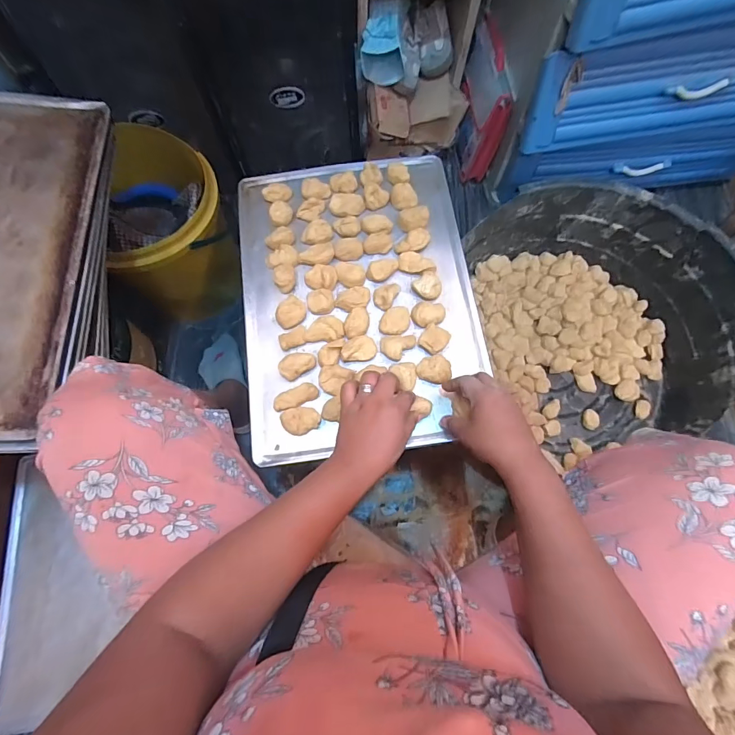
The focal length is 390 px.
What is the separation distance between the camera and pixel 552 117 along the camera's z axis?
28.62 inches

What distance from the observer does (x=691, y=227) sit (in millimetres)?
750

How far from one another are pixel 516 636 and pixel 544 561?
71 mm

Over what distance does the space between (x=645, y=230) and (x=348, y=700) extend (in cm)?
95.5

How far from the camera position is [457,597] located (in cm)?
33.4

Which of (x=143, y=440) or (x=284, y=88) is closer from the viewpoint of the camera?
(x=143, y=440)

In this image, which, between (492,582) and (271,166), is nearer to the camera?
(492,582)

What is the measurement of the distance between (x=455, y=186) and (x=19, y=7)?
887 mm

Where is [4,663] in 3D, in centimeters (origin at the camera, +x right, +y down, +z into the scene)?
(-63.5, 51.8, 68.1)

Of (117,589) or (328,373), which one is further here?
(328,373)

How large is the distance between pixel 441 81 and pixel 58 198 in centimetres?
79.3

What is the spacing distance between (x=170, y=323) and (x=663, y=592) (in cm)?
96.2

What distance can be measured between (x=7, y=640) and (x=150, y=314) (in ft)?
2.130

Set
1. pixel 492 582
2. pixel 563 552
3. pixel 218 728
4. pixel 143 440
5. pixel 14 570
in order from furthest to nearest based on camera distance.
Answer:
pixel 14 570
pixel 492 582
pixel 143 440
pixel 563 552
pixel 218 728

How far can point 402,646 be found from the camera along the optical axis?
0.964 ft

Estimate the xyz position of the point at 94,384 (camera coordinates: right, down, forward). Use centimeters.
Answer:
(-28.4, 1.8, 40.4)

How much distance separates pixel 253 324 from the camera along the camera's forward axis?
54.9 cm

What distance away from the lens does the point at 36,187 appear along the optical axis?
0.479 metres

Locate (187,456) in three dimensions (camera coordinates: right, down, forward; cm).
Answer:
(-19.1, 9.4, 41.2)

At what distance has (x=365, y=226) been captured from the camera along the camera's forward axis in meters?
0.578

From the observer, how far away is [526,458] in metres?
0.389

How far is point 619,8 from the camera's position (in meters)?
0.552

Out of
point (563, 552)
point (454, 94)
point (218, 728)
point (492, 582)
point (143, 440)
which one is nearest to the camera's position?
point (218, 728)
